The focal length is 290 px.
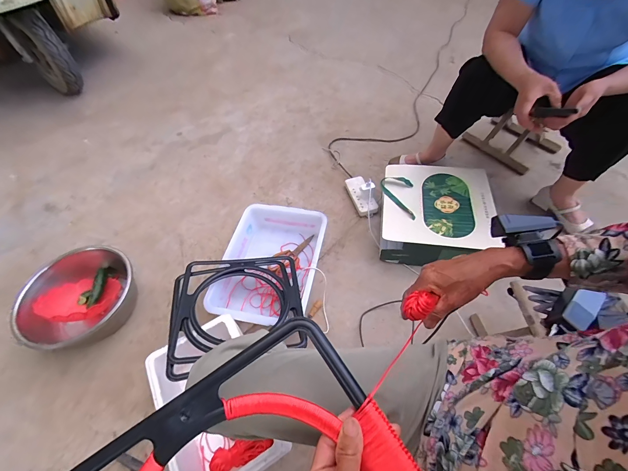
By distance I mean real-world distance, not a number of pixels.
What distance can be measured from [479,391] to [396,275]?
2.100 ft

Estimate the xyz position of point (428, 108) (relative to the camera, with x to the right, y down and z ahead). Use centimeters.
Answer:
(61.1, -67.6, 152.7)

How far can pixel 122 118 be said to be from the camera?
1542 millimetres

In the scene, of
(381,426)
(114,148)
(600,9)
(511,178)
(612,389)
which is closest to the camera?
(612,389)

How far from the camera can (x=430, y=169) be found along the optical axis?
1.069 meters

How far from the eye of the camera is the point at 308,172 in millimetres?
1284

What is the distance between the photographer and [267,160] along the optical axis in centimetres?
138.5

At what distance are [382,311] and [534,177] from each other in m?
0.932

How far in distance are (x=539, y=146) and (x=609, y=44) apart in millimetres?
546

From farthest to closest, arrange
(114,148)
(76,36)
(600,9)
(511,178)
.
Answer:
1. (76,36)
2. (114,148)
3. (511,178)
4. (600,9)

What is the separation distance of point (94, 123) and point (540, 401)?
80.05 inches

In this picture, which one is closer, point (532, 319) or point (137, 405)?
point (532, 319)

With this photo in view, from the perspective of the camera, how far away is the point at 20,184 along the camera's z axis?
132.2cm

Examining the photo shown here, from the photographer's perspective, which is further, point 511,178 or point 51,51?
point 51,51

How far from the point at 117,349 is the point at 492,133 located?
1.629 metres

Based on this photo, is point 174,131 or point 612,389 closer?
point 612,389

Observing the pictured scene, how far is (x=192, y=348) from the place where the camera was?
68.9 cm

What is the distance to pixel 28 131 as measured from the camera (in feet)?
5.091

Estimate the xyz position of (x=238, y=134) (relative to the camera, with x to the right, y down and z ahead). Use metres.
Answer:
(-0.402, -0.539, 1.523)

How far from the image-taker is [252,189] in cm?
123.4

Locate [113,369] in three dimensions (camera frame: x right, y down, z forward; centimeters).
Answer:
(-57.6, 38.6, 82.3)

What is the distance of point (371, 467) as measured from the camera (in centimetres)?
27.6

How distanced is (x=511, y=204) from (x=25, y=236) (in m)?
1.868
